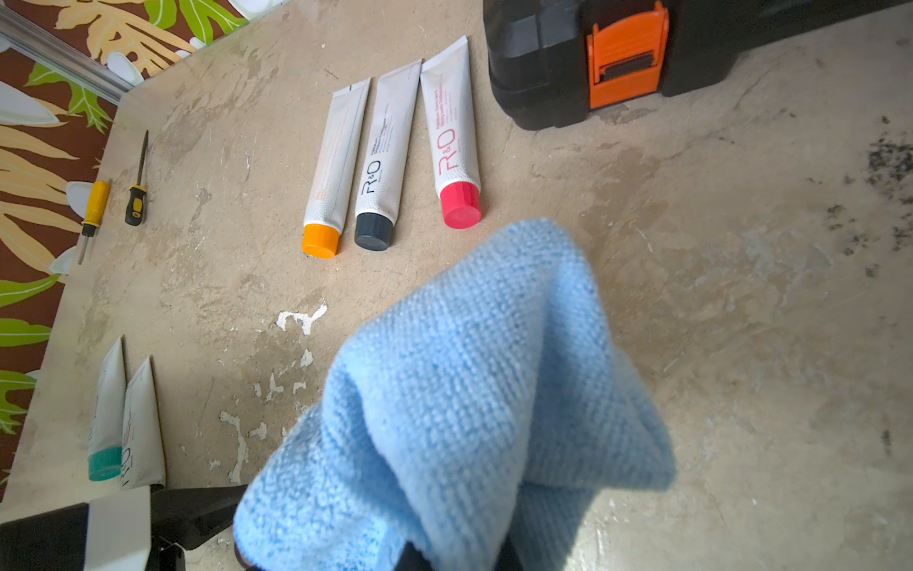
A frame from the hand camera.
Query: Please check if the white plastic toothpaste tube at (445,70)'s width goes beyond 0.8 inches.
A. No
B. Yes
Result: B
Query: Give me the range from the camera to the white plastic toothpaste tube at (445,70).
A. 11 inches
B. 21 inches
Result: A
